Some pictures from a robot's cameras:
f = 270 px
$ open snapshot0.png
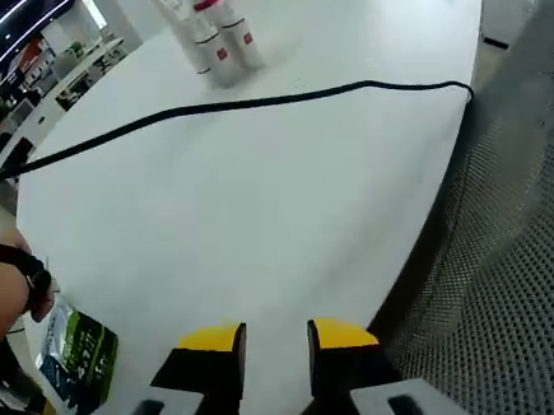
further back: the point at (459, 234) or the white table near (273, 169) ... The white table near (273, 169).
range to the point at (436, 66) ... 254 mm.
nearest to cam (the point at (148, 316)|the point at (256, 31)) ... The point at (148, 316).
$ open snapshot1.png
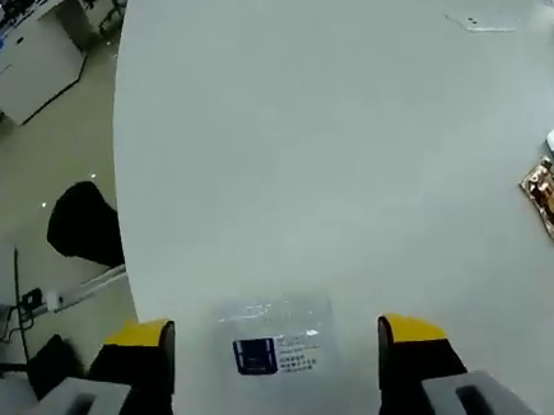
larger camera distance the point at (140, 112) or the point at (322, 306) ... The point at (140, 112).
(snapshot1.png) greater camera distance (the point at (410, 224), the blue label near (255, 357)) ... The point at (410, 224).
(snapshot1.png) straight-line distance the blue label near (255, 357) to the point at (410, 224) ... 118 mm.
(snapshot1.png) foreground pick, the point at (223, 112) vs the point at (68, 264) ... The point at (223, 112).
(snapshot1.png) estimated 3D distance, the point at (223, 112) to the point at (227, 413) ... 207 mm.
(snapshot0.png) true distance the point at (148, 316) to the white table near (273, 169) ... 170 mm.
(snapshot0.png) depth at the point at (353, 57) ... 307 mm.
